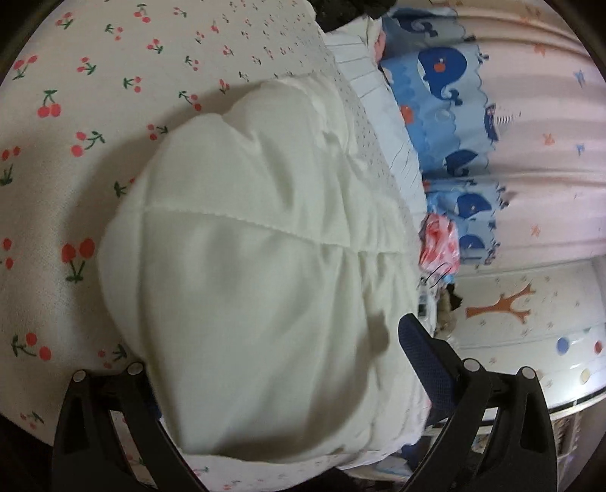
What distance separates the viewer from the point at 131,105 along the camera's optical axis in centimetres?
6.9

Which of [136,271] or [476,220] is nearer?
[136,271]

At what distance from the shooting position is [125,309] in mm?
66

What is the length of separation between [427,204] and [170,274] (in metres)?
1.133

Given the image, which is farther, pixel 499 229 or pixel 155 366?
pixel 499 229

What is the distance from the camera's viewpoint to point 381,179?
526 mm

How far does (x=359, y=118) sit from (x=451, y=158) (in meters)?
0.799

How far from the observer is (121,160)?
6.9 cm

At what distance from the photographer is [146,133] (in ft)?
0.263

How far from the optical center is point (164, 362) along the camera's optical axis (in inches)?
2.61

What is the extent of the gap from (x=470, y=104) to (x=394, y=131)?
49.7 cm

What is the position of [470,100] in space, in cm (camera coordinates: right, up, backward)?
(72.0, 66.8, -64.8)

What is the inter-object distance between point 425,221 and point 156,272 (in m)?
1.043

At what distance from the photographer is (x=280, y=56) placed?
0.201 metres

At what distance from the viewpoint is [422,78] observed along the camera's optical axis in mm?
662

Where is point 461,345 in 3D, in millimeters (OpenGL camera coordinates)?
(1163, -674, -1342)

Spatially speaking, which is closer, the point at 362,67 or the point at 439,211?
the point at 362,67

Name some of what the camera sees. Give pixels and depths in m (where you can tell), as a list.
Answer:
- pink curtain (538, 125)
- pink bag (439, 246): 0.905 m
- cherry-print bed sheet (68, 125)
- striped pillow (383, 110): 0.592 m
- white padded garment (265, 265)
